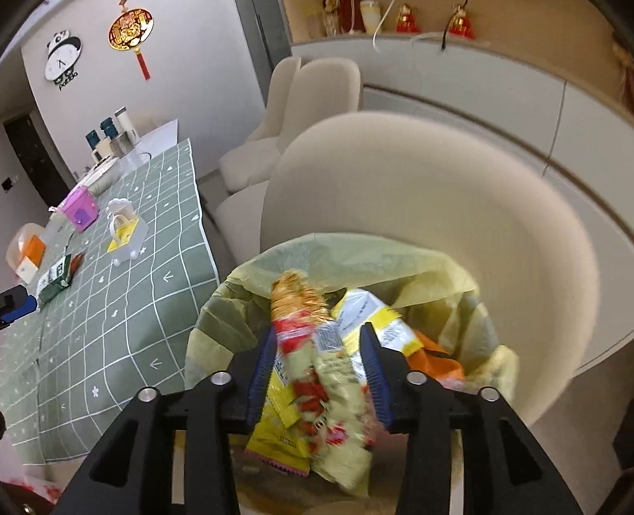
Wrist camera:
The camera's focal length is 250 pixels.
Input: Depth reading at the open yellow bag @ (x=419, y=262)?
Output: About 18.0 cm.
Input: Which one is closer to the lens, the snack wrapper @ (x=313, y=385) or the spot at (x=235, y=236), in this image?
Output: The snack wrapper @ (x=313, y=385).
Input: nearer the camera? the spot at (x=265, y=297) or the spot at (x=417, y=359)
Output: The spot at (x=417, y=359).
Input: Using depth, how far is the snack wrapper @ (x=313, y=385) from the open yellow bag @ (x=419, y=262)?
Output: About 11.9 cm.
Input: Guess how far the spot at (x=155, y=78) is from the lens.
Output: About 127.8 cm.
